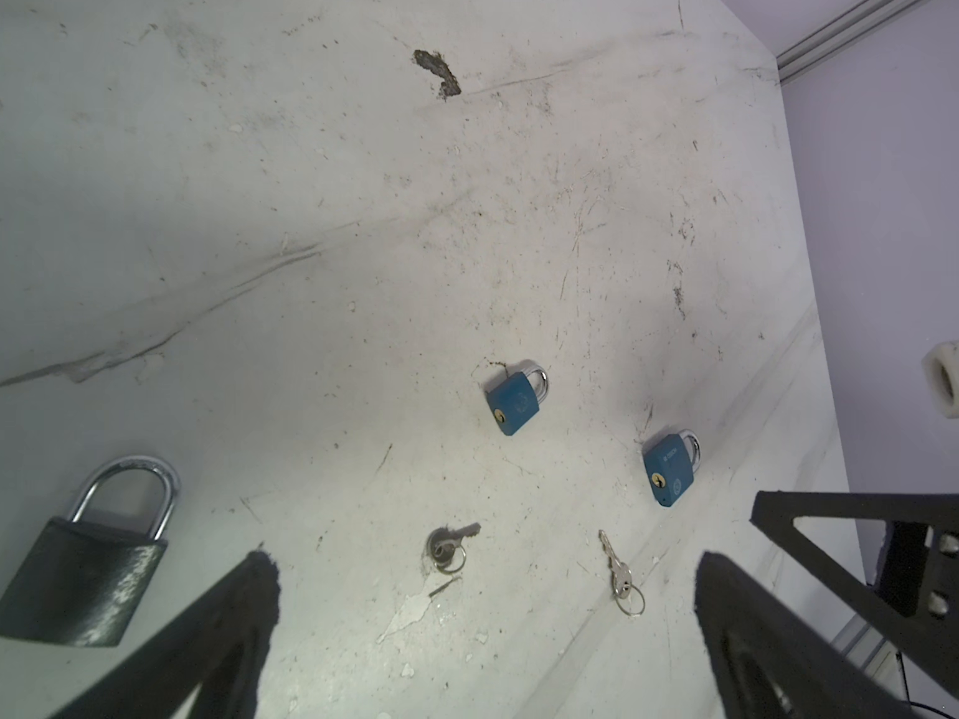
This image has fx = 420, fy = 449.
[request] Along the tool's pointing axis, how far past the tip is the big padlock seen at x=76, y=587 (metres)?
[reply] Around 0.021 m to go.
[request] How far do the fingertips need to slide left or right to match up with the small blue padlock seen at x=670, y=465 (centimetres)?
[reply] 13.0 cm right, more or less.
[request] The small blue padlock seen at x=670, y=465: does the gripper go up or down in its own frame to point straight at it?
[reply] Move the gripper down.
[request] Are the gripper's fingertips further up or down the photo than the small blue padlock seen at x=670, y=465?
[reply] In the photo, the gripper's fingertips appear further down.
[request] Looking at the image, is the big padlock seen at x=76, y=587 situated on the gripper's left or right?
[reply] Going by the photo, left.
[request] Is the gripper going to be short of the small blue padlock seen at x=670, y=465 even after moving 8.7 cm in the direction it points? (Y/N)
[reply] Y
